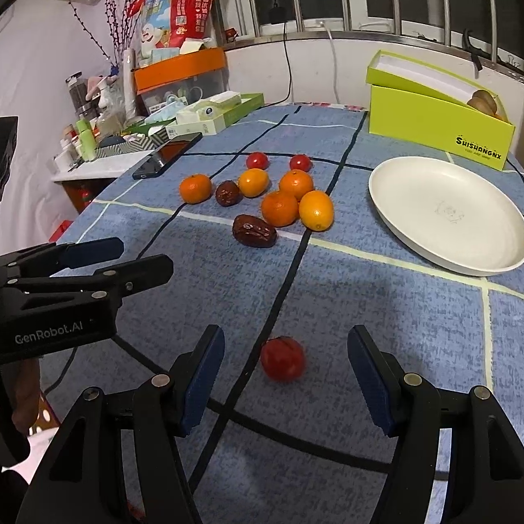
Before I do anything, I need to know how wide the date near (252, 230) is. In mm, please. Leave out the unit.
26
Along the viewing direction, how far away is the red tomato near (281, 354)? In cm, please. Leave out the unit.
14.1
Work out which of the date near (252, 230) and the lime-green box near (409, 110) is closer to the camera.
date
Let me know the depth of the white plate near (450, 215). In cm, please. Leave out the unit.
22.3
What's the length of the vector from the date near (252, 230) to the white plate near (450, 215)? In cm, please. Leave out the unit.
20.6
